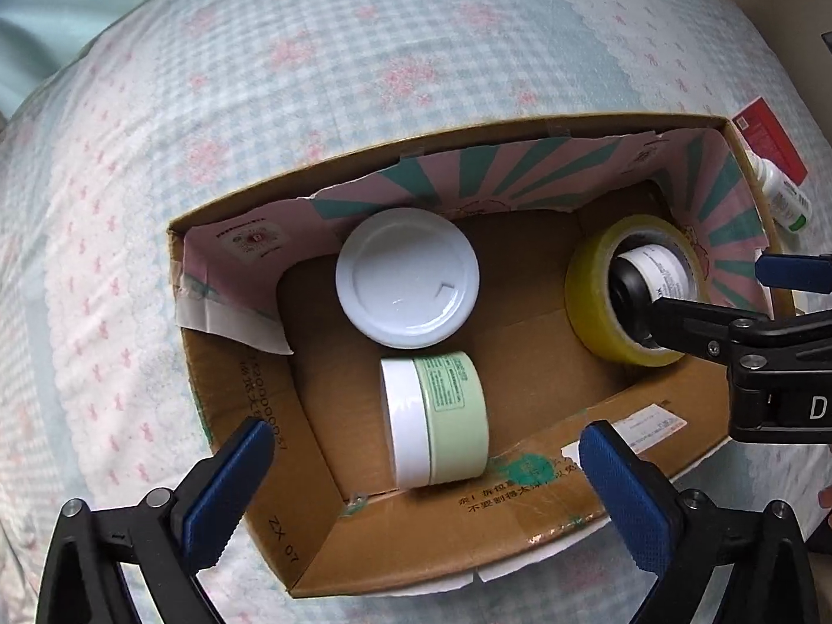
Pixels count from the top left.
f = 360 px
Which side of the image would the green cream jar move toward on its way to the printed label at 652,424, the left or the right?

right

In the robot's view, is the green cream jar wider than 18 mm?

yes

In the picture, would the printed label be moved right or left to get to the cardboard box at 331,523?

left

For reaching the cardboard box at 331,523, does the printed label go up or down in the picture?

down

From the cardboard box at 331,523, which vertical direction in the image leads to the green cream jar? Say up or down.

up

